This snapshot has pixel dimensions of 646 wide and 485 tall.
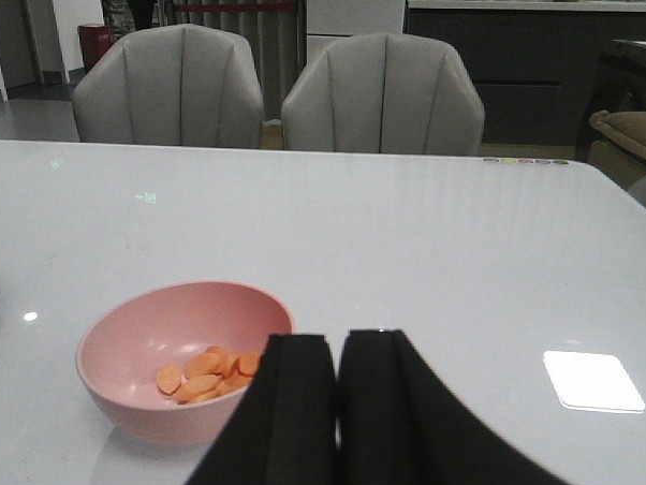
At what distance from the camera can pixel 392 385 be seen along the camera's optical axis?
96 mm

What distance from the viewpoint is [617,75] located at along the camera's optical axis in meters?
1.85

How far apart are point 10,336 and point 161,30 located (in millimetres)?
1142

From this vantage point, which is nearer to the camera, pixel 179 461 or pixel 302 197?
pixel 179 461

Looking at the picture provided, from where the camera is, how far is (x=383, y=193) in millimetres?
729

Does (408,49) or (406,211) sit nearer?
(406,211)

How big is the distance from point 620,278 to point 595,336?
12.0cm

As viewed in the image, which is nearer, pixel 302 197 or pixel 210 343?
pixel 210 343

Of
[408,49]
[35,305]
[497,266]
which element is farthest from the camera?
[408,49]

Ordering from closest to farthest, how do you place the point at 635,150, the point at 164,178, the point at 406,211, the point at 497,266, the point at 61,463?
the point at 61,463
the point at 497,266
the point at 406,211
the point at 164,178
the point at 635,150

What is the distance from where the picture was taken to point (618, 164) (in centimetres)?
142.7

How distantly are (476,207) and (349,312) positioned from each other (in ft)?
0.99

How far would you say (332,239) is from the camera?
0.60m

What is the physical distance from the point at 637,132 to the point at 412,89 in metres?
0.63

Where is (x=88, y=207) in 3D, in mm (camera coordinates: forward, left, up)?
(678, 299, 45)

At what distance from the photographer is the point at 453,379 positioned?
1.282ft

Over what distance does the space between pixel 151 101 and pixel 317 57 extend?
45.4 cm

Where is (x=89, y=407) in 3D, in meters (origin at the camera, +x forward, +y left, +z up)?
(0.363, 0.157, -0.111)

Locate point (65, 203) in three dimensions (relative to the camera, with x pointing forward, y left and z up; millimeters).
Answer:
(688, 333, 51)

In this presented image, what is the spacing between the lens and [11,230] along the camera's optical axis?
2.019 feet

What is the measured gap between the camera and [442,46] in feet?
4.14

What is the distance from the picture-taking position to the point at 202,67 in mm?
1354

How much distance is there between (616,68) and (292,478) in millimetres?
2173
